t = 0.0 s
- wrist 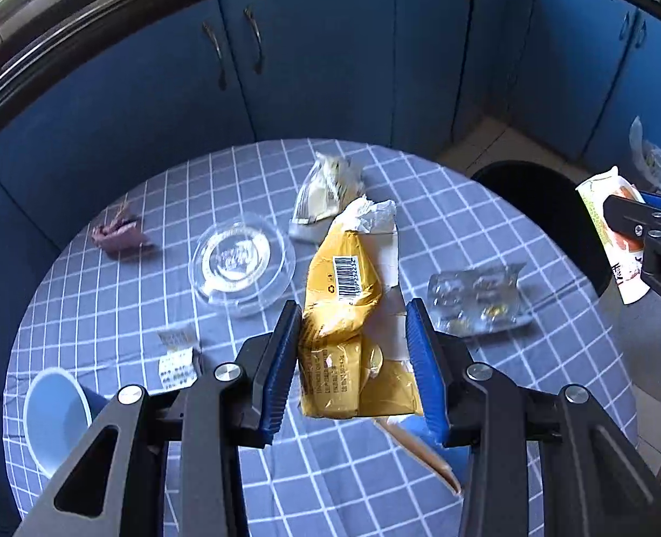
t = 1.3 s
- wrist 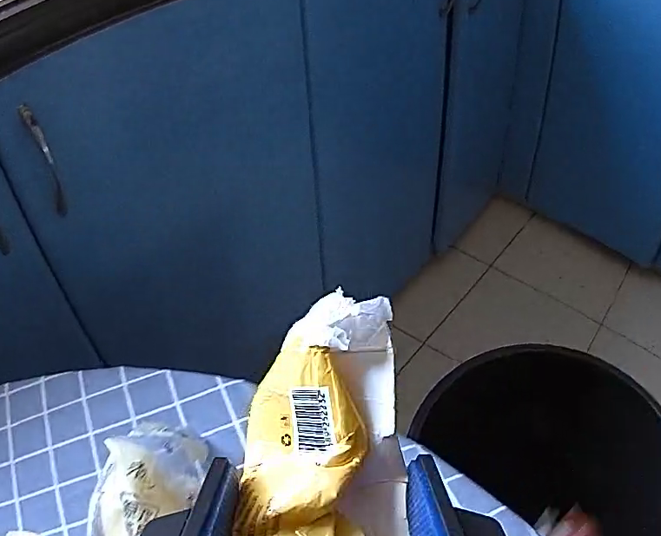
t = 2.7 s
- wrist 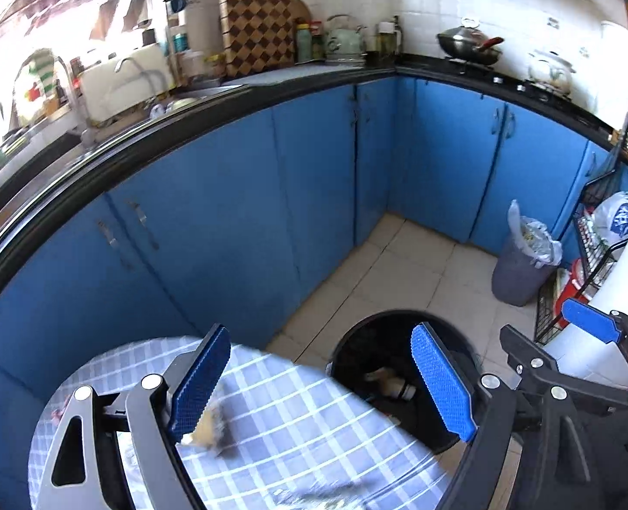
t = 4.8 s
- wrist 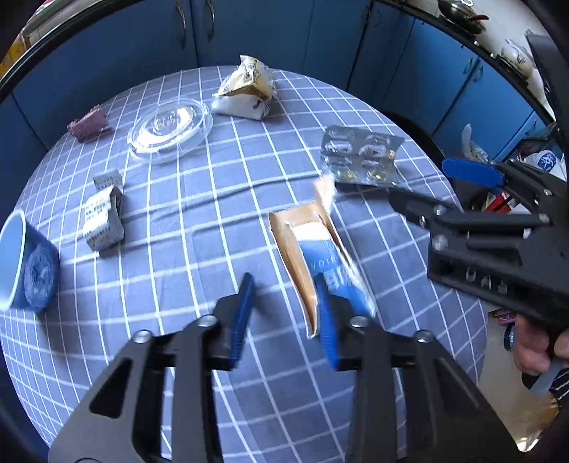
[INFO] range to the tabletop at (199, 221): 141 mm.
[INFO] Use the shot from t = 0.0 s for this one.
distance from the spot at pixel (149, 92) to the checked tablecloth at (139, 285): 261 mm.
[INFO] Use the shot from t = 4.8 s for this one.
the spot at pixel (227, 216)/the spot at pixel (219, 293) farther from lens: The spot at pixel (227, 216).
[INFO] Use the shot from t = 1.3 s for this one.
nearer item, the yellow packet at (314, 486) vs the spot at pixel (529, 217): The yellow packet at (314, 486).
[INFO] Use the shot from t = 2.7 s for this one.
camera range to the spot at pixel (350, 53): 962 mm.
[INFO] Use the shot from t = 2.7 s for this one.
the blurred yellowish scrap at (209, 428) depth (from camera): 191 mm.
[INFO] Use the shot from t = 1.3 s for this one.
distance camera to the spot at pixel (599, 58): 998 mm.
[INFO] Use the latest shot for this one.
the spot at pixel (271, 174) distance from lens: 162 mm.
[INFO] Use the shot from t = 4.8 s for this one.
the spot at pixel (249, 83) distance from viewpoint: 159 mm.
